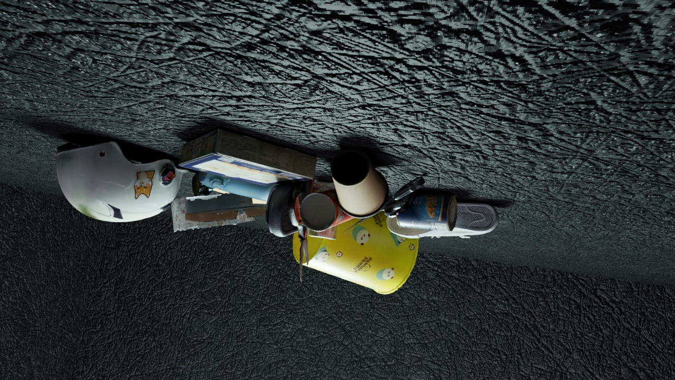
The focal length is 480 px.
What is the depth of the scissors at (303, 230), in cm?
93.6
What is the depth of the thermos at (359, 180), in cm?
78.6
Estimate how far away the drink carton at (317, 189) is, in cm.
105.6
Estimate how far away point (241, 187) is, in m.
0.984
